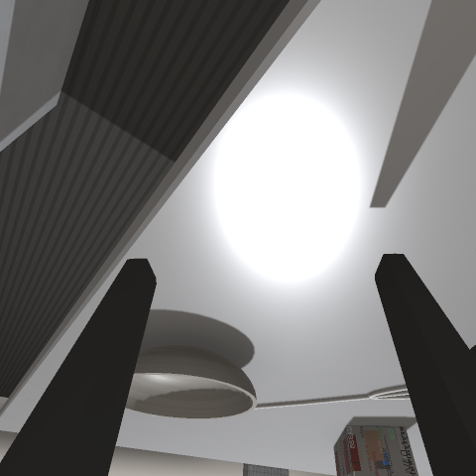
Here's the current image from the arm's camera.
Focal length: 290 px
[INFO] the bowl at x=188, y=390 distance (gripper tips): 0.196 m
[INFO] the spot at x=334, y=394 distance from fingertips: 0.236 m
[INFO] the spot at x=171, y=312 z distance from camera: 0.175 m
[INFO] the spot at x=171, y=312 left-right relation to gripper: left
